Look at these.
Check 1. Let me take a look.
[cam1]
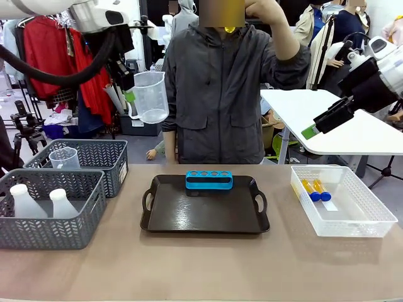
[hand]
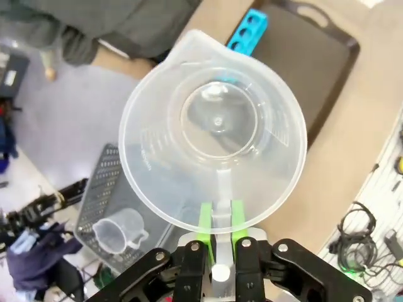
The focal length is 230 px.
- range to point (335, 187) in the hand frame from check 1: 489 mm
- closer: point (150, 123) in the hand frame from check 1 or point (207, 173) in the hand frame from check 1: point (150, 123) in the hand frame from check 1
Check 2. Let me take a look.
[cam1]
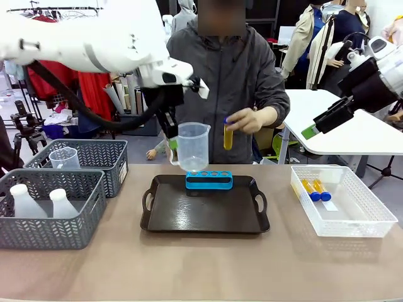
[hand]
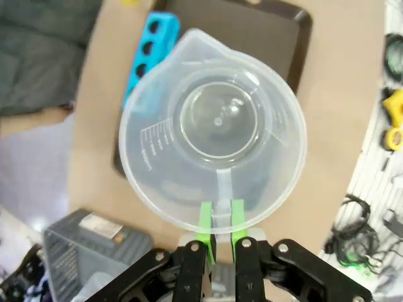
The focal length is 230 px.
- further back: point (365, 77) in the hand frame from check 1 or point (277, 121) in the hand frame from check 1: point (365, 77) in the hand frame from check 1
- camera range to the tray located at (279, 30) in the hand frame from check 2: 354 mm
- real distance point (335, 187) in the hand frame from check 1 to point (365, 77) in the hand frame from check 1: 286 mm
